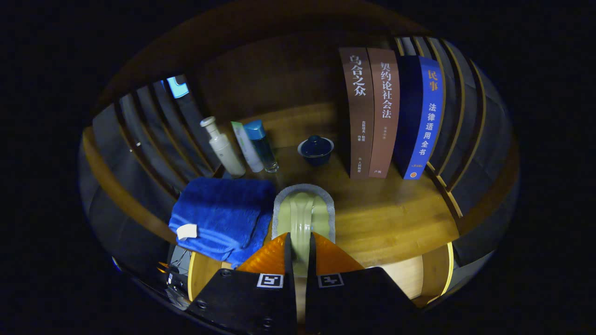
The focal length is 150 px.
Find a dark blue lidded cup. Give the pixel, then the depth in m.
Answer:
[315,148], 0.317 m

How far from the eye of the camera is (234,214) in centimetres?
20.3

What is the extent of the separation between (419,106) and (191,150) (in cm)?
45.7

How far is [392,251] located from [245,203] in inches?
9.32

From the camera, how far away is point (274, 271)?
68mm

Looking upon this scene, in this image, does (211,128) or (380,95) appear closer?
(380,95)

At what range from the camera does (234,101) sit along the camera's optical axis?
12.74 inches

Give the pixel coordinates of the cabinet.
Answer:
[400, 274]

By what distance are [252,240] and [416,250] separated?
0.250 metres

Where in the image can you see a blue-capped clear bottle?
(262, 147)

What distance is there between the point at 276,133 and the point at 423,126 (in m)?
0.346

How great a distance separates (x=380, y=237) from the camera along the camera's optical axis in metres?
0.186

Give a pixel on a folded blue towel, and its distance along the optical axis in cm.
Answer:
[223,213], 20.5 cm

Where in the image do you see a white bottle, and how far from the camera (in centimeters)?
(223, 148), 30.2 centimeters

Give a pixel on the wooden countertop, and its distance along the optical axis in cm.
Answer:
(386, 219), 20.6 cm

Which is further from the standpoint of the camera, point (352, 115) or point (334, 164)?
point (334, 164)

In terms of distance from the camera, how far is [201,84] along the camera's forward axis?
27.4 centimetres

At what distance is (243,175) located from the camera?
1.217 ft

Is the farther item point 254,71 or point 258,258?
point 254,71

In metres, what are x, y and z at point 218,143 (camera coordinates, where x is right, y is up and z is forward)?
(-0.180, 0.075, 0.290)

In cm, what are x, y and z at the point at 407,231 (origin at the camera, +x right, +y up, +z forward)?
(16.4, -10.3, 17.8)

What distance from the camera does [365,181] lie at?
0.276 meters

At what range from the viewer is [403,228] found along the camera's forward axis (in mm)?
183
